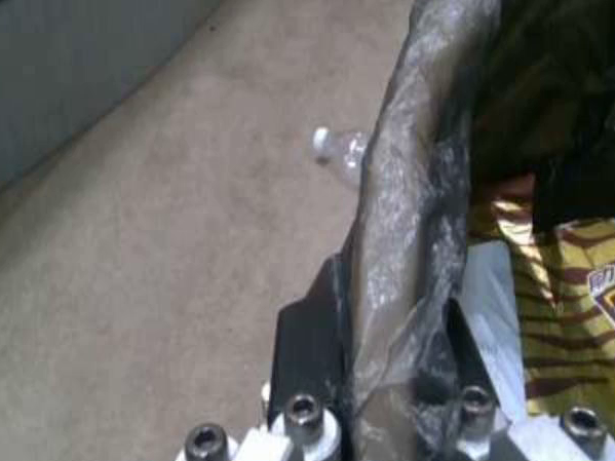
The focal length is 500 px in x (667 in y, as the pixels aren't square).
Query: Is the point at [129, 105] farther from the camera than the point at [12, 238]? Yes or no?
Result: Yes.
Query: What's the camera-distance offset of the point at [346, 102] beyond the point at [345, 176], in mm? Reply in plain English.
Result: 184 mm farther.
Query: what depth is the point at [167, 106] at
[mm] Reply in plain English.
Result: Looks like 897 mm.
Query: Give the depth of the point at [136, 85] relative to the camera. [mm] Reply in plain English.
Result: The camera is 924 mm from the point at [136, 85].
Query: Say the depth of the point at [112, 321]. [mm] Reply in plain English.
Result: Looks like 580 mm.
